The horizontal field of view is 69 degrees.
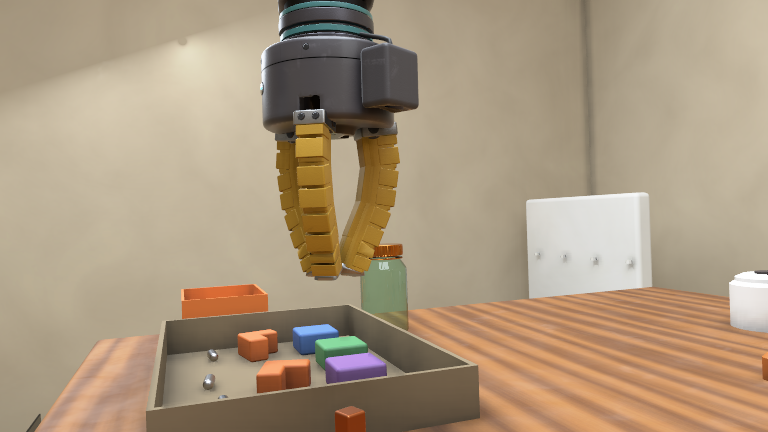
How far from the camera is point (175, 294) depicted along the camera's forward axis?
1.932m

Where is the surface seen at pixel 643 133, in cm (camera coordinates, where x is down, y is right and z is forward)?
(-32.8, 103.2, 223.9)

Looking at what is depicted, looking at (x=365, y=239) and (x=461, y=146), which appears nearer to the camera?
(x=365, y=239)

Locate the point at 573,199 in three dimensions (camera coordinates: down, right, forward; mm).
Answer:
(-59, 677, 2013)

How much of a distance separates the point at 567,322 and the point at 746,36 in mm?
1503

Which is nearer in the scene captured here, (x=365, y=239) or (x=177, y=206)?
(x=365, y=239)

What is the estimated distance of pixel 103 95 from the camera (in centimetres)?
186.2

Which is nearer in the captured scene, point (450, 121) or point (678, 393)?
point (678, 393)

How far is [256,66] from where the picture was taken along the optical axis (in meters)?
2.034

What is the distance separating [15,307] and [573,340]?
1.746 m

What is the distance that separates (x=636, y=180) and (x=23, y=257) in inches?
88.06

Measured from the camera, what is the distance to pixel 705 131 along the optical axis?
6.483ft

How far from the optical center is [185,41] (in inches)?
76.84

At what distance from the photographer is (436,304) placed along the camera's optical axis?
7.438 feet

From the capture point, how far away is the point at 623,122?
233.7 centimetres

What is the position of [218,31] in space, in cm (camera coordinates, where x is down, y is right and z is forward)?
(-65.2, -58.5, 199.0)

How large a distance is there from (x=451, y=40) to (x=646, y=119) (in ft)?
2.741

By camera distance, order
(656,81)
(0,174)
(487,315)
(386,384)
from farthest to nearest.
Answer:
(656,81) → (0,174) → (487,315) → (386,384)

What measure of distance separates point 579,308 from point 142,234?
1.476 m

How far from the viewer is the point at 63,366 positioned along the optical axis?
1.814m

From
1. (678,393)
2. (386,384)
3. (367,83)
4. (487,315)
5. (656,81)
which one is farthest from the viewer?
(656,81)

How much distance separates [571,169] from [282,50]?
2336 millimetres

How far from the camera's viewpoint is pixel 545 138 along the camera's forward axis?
2.454 m
